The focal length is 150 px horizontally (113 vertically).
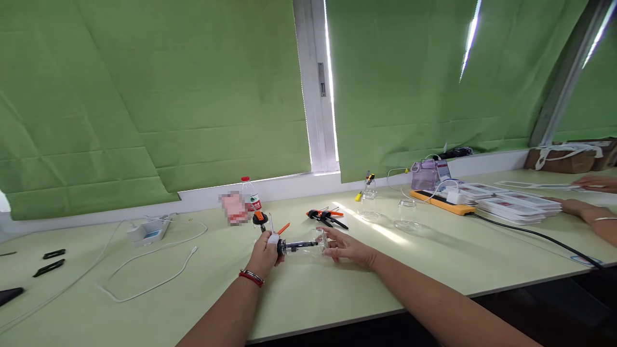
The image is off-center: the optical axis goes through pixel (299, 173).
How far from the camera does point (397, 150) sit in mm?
868

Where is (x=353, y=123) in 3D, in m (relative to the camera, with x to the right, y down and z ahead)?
(0.254, -0.317, 0.730)

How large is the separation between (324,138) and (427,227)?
643 mm

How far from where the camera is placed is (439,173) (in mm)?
865

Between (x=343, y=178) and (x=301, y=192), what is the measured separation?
0.25 meters

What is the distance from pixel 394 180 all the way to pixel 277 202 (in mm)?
677

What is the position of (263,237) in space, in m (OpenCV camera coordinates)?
(-0.088, 0.207, 0.373)

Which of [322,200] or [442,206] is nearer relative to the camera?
[442,206]

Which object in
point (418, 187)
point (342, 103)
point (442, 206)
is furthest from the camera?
point (418, 187)

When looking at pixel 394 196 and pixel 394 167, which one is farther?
pixel 394 167

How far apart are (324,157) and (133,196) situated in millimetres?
987

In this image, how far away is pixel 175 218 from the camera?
72.0 centimetres

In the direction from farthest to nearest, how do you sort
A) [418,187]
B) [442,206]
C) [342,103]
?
[418,187] > [342,103] > [442,206]

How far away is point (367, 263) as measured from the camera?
319 millimetres

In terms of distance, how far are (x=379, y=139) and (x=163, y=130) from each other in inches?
38.66

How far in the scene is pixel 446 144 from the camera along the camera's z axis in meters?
0.94

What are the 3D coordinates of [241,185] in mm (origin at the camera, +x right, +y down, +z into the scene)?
(-239, 68, 637)

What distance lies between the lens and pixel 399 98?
728 mm

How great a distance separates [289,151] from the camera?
772 mm

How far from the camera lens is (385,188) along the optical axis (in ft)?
2.75

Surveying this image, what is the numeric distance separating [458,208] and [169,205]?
1.23m

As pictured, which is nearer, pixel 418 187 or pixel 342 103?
pixel 342 103

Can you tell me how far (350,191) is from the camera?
0.89m
